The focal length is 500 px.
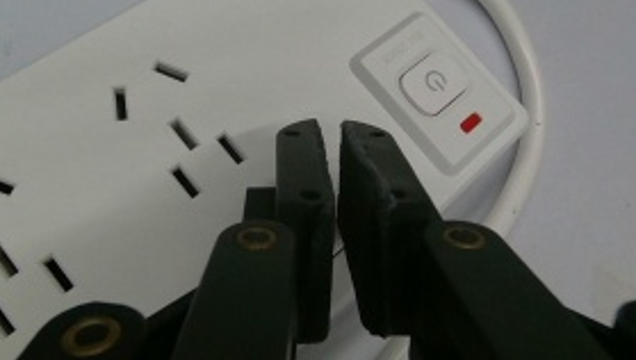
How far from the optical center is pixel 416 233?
7.7 centimetres

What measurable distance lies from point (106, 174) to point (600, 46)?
0.548ft

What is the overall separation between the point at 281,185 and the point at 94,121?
0.169ft

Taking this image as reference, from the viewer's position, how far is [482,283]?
65 mm

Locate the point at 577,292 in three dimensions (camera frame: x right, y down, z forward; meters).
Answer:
(0.075, 0.032, 0.147)

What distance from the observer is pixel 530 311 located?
0.06 meters

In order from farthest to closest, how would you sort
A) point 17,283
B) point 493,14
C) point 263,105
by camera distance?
point 493,14 → point 263,105 → point 17,283

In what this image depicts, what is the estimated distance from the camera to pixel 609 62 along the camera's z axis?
0.570ft

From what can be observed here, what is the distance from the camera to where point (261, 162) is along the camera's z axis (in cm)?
11.1

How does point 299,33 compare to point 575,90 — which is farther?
point 575,90

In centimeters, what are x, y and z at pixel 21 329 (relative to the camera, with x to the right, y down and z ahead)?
(-5.7, 2.8, 9.3)

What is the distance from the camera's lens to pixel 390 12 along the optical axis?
0.426 feet

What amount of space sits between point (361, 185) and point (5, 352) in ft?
0.24

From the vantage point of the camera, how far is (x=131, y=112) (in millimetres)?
108

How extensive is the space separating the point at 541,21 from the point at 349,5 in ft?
0.27

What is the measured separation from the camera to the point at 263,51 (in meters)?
0.12

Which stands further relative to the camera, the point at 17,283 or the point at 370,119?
the point at 370,119

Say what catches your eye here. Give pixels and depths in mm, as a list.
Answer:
- red lamp (470,124): 124 mm
- strip (76,137): 104 mm
- power button (431,80): 123 mm
